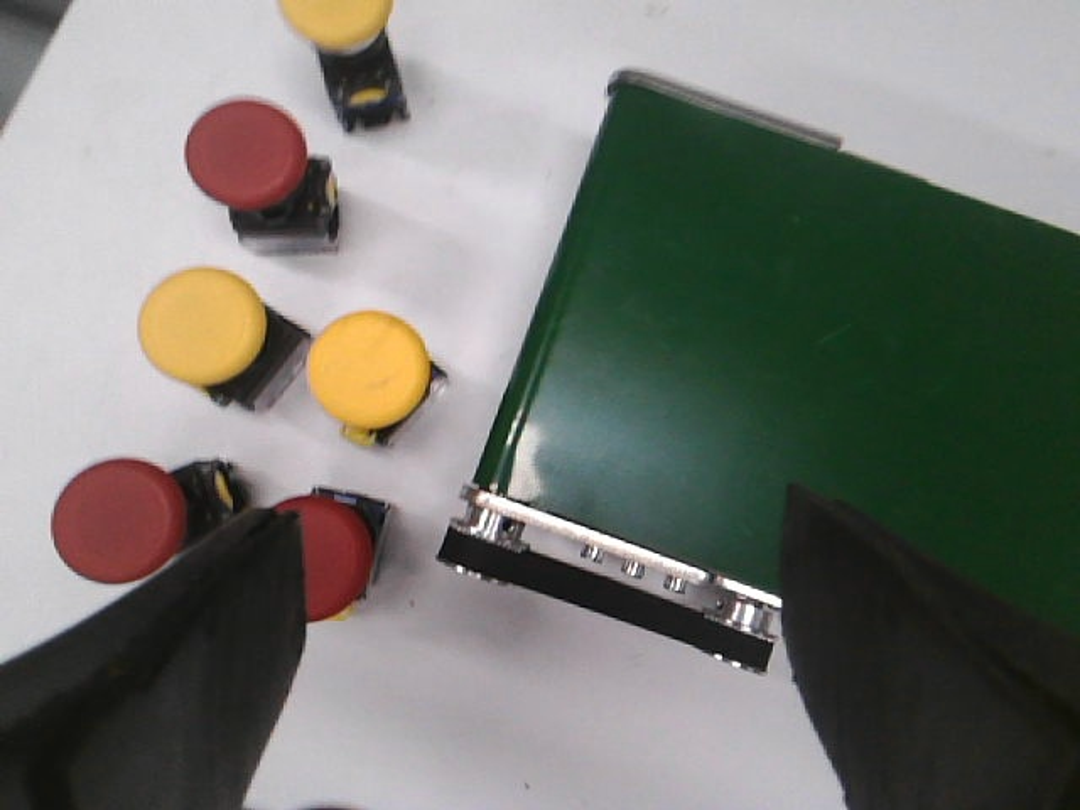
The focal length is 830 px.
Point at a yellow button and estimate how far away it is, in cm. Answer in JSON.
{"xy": [205, 316], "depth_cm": 25.9}
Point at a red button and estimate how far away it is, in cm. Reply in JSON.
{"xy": [122, 510], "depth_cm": 24.8}
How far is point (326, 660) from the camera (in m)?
0.317
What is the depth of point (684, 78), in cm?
36.0
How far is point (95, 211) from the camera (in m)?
0.337
